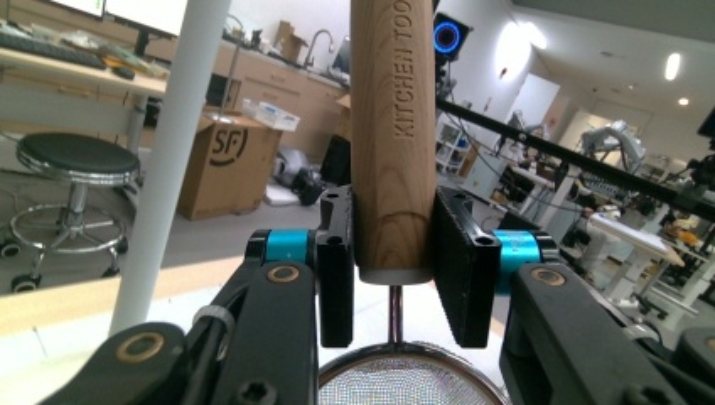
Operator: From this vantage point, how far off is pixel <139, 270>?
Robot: Approximately 0.7 feet.
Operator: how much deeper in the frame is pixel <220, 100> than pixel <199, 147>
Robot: Approximately 1.8 feet.
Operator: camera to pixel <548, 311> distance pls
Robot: Approximately 0.2 feet.
